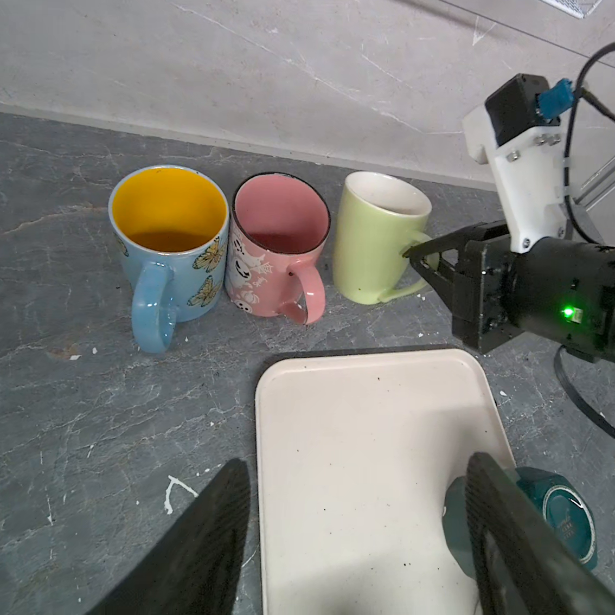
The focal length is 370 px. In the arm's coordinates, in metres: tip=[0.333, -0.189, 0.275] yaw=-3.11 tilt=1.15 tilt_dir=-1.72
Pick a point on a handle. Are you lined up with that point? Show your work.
Handle: at (152, 297)
Spot straight below the gripper: (242, 539)
Error right in the picture ≈ -0.099 m
Error up in the picture ≈ 0.129 m
Picture right, in the arm's axes = (cos(yaw), sin(yaw)) = (cos(-3.11), sin(-3.11)) = (-1.000, -0.032)
Picture up, in the arm's axes = (-sin(yaw), cos(yaw)) = (0.032, -1.000)
Move = error right × picture right + error up × picture up = -0.099 × (-1.000, -0.032) + 0.129 × (0.032, -1.000) = (0.103, -0.126) m
Goal = tip + move = (0.333, -0.189) + (0.103, -0.126) = (0.436, -0.315) m
Length of the move = √(0.103² + (-0.126)²) = 0.163 m
Lined up (within 0.02 m)? 0.163 ≥ 0.02, so no
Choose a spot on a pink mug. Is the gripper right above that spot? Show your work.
Pink mug: at (282, 216)
Spot straight below the gripper: (242, 539)
Error right in the picture ≈ -0.016 m, ignoring height (the point only appears right of the landing spot because of the viewpoint)
Error up in the picture ≈ 0.251 m
Picture right, in the arm's axes = (cos(yaw), sin(yaw)) = (cos(-3.11), sin(-3.11)) = (-1.000, -0.032)
Picture up, in the arm's axes = (-sin(yaw), cos(yaw)) = (0.032, -1.000)
Move = error right × picture right + error up × picture up = -0.016 × (-1.000, -0.032) + 0.251 × (0.032, -1.000) = (0.024, -0.250) m
Goal = tip + move = (0.333, -0.189) + (0.024, -0.250) = (0.357, -0.439) m
Length of the move = √(0.024² + (-0.250)²) = 0.251 m
Lined up (within 0.02 m)? 0.251 ≥ 0.02, so no
